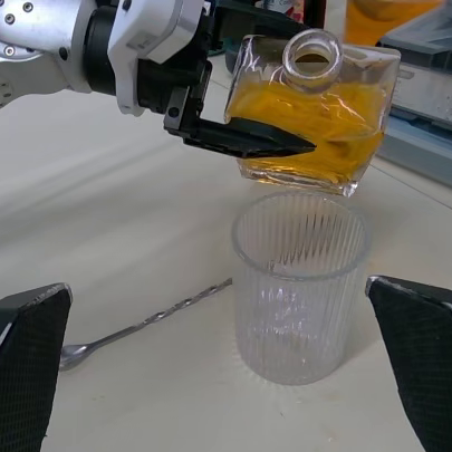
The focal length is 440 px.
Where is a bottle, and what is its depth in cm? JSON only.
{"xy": [324, 89], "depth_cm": 23.8}
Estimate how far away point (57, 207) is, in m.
0.408
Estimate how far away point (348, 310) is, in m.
0.223
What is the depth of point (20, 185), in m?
0.438
